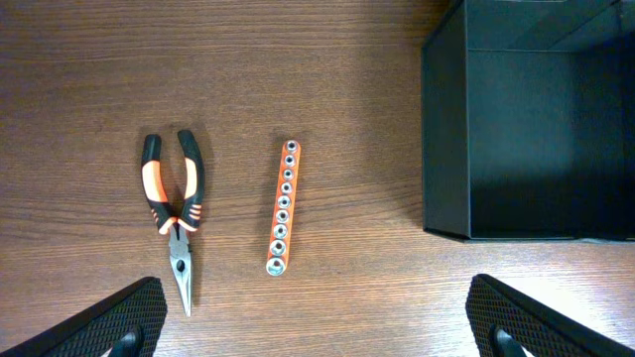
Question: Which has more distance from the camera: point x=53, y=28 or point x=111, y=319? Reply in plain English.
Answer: Looks like point x=53, y=28.

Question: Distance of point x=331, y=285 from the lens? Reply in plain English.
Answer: Depth: 30 cm.

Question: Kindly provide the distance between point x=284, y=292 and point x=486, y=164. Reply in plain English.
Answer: It comes to 23 cm.

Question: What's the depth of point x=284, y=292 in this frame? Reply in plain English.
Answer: I'd say 30 cm.

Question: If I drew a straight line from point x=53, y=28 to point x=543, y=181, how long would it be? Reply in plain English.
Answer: approx 50 cm

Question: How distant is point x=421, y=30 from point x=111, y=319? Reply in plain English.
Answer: About 34 cm, straight-line.

